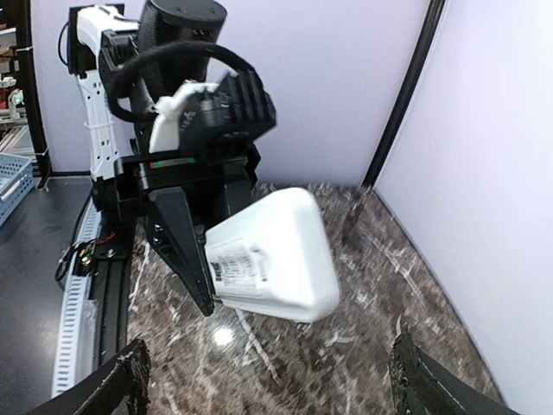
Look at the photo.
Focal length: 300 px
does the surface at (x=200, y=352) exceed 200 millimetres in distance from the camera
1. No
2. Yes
2
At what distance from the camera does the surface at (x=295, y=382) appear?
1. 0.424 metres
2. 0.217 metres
1
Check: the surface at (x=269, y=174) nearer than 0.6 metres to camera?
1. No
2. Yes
1
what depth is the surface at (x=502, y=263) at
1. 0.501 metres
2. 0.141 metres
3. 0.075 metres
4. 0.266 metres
1
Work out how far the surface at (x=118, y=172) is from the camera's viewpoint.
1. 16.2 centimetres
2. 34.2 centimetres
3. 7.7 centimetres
1
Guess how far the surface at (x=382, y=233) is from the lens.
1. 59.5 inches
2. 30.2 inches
2
